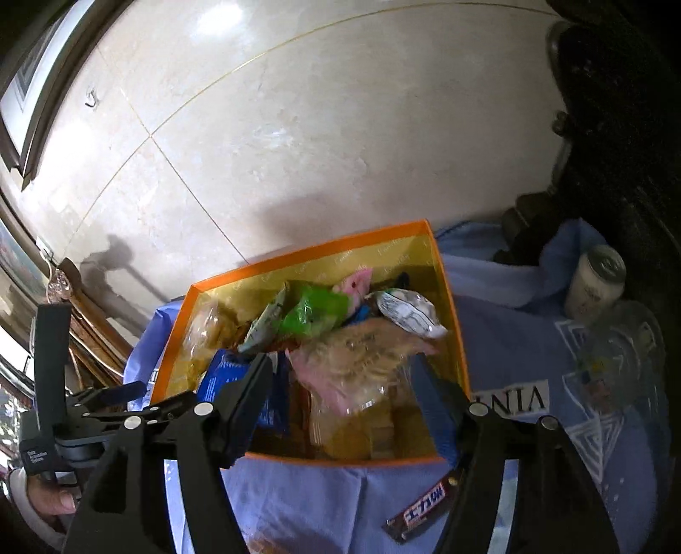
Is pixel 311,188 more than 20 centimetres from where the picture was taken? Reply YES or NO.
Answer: YES
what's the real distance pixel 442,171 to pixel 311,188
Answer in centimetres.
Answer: 16.0 centimetres
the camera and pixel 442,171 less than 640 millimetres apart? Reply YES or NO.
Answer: YES
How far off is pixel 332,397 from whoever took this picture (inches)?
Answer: 6.9 inches
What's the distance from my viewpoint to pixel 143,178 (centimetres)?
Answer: 27.8 centimetres
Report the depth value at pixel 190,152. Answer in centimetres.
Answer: 25.7 centimetres
